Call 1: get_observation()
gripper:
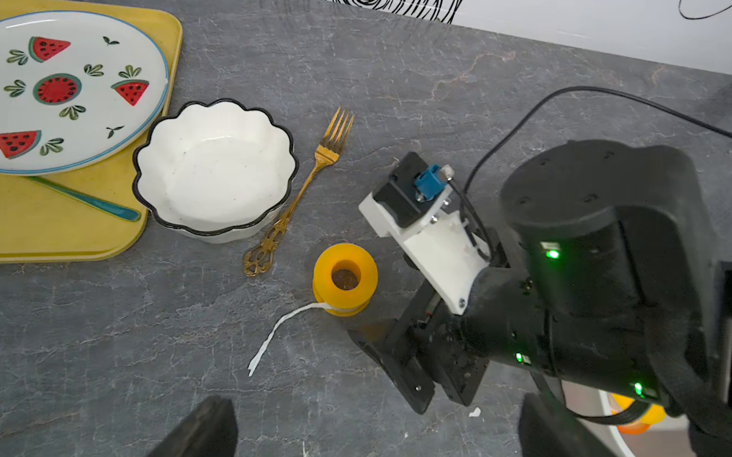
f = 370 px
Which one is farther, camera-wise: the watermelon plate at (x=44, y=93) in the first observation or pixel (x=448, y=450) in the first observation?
the watermelon plate at (x=44, y=93) in the first observation
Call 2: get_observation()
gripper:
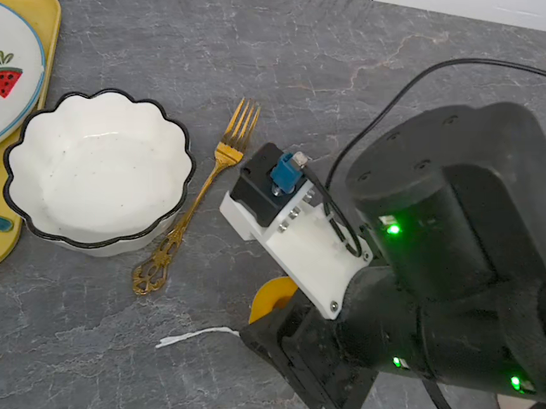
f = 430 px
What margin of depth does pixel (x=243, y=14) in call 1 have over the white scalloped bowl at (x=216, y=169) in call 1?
approximately 117 millimeters
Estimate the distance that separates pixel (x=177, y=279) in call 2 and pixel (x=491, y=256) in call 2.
approximately 259 millimeters
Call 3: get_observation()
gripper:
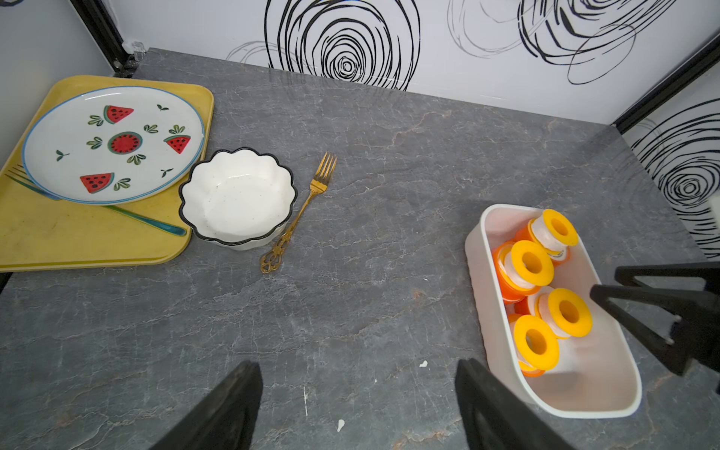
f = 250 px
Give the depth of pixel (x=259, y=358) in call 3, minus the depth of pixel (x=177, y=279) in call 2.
-65 millimeters
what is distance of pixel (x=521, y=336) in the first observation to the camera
approximately 211 millimeters
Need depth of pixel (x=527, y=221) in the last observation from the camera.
approximately 394 millimeters
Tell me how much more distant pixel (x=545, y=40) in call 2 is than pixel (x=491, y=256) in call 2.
approximately 460 millimeters
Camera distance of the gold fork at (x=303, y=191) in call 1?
approximately 389 millimeters
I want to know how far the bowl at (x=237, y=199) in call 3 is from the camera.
approximately 359 millimeters
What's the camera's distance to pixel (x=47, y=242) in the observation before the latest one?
approximately 348 millimeters
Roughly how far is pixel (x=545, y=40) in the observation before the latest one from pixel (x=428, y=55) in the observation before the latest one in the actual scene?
approximately 206 millimeters
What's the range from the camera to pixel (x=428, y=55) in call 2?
approximately 547 millimeters
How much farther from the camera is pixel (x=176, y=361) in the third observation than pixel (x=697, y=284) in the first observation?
138 millimeters
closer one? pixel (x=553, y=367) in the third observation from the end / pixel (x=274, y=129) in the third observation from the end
pixel (x=553, y=367) in the third observation from the end
